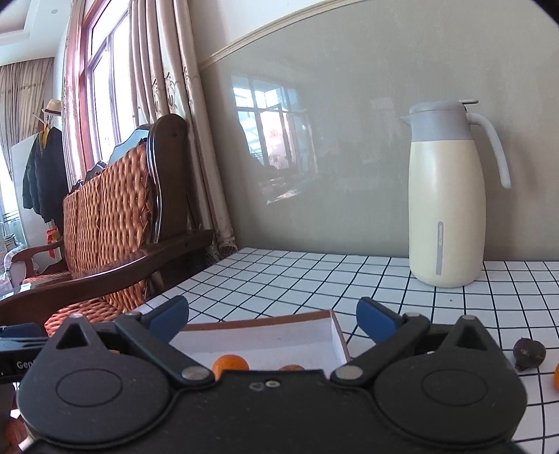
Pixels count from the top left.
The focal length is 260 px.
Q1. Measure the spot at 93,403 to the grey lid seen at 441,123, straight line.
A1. 15.9 inches

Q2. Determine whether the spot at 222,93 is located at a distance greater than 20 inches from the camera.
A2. yes

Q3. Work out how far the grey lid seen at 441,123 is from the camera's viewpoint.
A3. 10.8 inches

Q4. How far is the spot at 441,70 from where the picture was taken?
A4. 13.0 inches

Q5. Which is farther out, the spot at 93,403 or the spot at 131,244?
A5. the spot at 131,244

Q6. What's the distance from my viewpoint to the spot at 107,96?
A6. 49.3 inches

